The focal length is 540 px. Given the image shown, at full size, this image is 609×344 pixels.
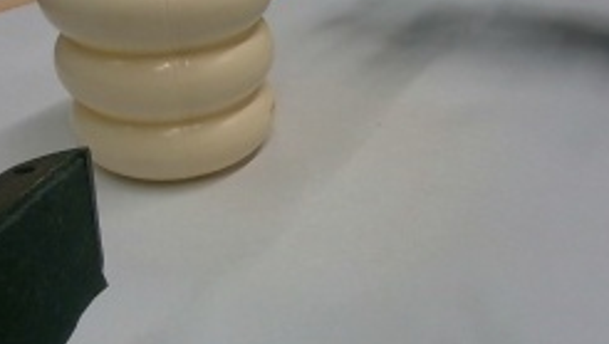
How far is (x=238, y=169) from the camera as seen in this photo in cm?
27.3

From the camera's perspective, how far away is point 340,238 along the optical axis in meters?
0.232

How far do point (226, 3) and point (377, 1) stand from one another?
0.982 ft

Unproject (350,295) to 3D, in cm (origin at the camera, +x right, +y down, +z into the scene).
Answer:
(1.8, 4.7, 20.7)

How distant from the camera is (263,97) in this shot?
26.9cm

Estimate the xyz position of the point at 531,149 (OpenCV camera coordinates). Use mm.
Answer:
(124, -12, 291)

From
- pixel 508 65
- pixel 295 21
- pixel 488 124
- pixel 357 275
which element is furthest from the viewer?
pixel 295 21

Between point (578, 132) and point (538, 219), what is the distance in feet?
0.301

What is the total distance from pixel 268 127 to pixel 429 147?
8.8 cm

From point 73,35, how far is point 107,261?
93 millimetres

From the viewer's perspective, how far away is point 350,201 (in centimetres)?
25.3

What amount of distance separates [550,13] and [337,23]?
0.195 meters

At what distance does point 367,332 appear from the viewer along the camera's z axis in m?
0.194

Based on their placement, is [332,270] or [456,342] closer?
[456,342]

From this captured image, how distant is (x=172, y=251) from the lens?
225mm

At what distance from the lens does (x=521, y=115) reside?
323 millimetres

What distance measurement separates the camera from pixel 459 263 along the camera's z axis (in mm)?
222

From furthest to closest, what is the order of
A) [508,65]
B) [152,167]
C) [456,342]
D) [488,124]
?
[508,65] → [488,124] → [152,167] → [456,342]

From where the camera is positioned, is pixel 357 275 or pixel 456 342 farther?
pixel 357 275

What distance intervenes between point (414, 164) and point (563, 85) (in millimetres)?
150

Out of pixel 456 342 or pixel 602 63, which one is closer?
pixel 456 342

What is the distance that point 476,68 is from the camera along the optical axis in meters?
0.375

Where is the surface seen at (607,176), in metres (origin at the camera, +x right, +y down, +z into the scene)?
(0.156, 0.003, 0.273)
